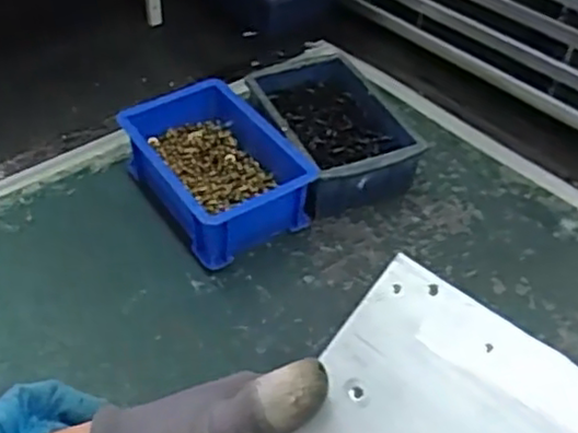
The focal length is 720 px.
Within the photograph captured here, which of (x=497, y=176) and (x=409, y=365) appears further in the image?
(x=497, y=176)

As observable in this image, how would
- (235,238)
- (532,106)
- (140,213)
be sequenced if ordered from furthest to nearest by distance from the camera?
(532,106) → (140,213) → (235,238)

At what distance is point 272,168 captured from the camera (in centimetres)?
56.7

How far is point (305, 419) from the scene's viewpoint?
0.299 meters

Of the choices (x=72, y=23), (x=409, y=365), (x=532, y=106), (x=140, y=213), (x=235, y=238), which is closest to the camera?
(x=409, y=365)

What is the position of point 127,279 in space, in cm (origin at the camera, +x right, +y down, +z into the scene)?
(-11.6, 4.5, 51.2)

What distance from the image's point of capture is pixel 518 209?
1.908 feet

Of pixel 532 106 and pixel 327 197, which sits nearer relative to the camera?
pixel 327 197

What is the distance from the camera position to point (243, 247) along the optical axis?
0.521m

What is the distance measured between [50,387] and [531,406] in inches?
8.73

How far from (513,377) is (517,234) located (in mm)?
289

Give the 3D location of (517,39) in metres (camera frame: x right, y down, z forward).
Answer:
(0.201, -0.157, 0.654)

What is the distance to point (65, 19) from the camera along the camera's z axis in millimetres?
741

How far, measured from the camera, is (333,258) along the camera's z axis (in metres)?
0.534

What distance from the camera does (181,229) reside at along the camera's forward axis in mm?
547

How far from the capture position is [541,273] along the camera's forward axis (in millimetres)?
535

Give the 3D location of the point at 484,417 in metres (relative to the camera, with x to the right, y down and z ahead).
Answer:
(0.073, 0.075, 0.287)

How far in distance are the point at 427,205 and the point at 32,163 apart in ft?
1.087

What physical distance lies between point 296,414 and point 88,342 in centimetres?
22.3

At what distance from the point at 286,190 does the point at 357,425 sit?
234mm

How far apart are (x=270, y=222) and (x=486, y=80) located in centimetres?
29.2

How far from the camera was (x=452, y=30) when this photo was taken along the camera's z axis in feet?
2.312

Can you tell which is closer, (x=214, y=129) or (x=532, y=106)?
(x=214, y=129)
